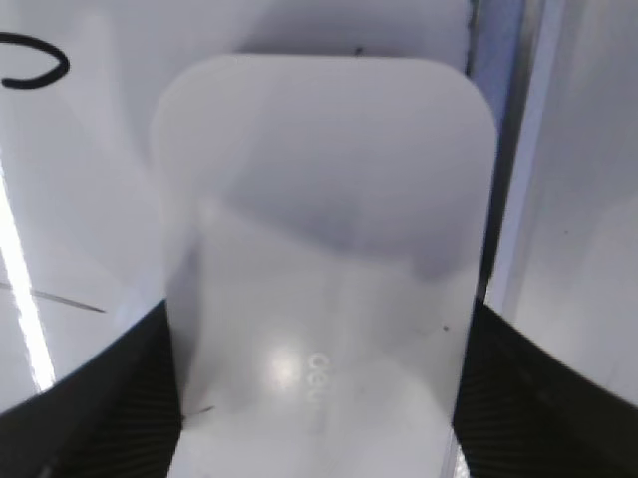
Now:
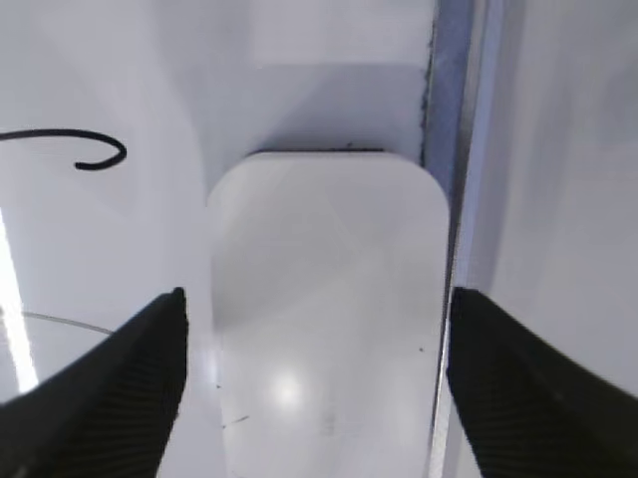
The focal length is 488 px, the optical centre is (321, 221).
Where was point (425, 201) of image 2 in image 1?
[475, 124]
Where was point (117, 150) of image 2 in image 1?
[57, 61]
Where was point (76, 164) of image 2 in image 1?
[3, 81]
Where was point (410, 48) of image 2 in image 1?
out of view
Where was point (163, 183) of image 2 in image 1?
[120, 108]
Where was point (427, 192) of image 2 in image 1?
[478, 111]
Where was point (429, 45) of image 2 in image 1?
out of view
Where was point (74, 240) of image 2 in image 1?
[9, 184]
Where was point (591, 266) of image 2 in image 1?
out of view
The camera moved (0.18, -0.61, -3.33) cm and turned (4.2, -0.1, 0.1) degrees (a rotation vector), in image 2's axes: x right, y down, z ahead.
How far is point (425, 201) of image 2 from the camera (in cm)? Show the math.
Match in image 1: (475, 124)
Lens distortion: small
With the camera's turn undone = (475, 124) rotated by (-4.2, 0.1, -0.1) degrees = (474, 160)
Shift in x = 474 - 425 = 49 px
Pixels from centre = 474 - 321 = 153 px
Depth = (focal length * move right - pixels from centre * move ahead) / shift = (488 * 0.18 - 153 * (-3.33)) / 49 = (87.84 - (-509.49)) / 49 = 597.33 / 49 = 12.2 cm
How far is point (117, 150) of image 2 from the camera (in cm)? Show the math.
Match in image 1: (57, 61)
Lens distortion: small
With the camera's turn undone = (57, 61) rotated by (-4.2, 0.1, -0.1) degrees = (63, 100)
Shift in x = 63 - 117 = -54 px
Pixels from centre = 63 - 321 = -258 px
Depth = (focal length * move right - pixels from centre * move ahead) / shift = (488 * 0.18 - (-258) * (-3.33)) / (-54) = (87.84 - 859.14) / (-54) = -771.3 / (-54) = 14.3 cm
